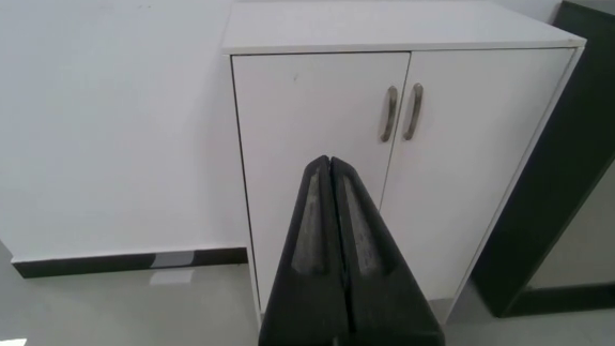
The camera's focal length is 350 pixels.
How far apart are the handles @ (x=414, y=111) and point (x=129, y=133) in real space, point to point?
approx. 56.8 cm
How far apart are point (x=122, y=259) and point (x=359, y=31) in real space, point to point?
approx. 86.1 cm
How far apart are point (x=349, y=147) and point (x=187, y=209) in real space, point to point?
approx. 51.3 cm
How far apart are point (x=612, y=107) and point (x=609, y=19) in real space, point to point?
approx. 13.9 cm
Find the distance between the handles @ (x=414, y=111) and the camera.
approx. 49.7 cm
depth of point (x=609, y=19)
approx. 56.7 cm
